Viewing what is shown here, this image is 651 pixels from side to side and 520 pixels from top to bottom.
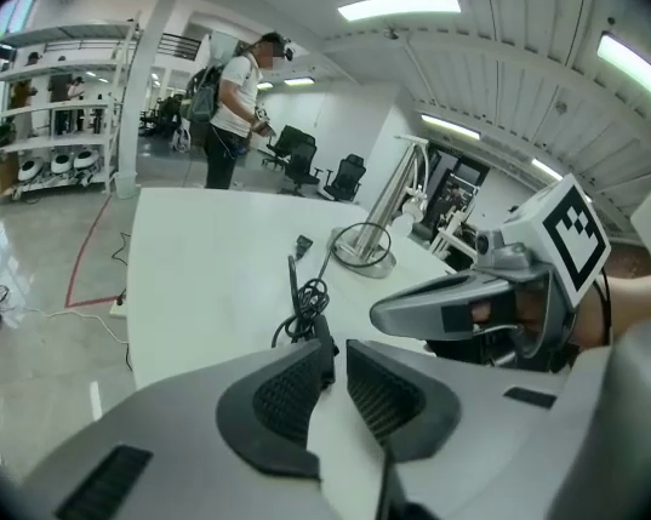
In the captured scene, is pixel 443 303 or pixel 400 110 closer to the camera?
pixel 443 303

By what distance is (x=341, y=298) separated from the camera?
250 millimetres

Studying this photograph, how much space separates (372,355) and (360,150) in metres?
3.698

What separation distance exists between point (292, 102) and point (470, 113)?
13.034 feet

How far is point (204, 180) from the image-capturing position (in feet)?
7.572

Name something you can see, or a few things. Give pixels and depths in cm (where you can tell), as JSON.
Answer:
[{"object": "bundled black power cord", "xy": [302, 303]}, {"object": "silver desk lamp", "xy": [364, 249], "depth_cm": 34.4}, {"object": "white shirt", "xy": [233, 73]}, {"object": "white bench", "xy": [204, 272], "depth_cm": 19.5}]

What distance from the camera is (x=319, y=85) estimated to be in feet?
10.558

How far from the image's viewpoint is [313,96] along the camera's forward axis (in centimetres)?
335.5

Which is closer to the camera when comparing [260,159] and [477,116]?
[477,116]

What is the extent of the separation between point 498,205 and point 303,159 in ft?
14.696

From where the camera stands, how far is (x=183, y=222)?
0.826ft

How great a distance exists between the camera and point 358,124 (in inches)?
117.40

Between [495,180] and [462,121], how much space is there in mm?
1813

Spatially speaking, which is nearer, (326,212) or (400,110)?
(326,212)

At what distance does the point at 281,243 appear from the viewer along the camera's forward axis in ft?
1.020

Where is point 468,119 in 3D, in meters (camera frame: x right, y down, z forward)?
(2.630, -2.586, 2.288)

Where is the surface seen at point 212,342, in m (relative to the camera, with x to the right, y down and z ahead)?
(-0.098, 0.072, 0.139)

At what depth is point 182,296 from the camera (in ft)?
0.522
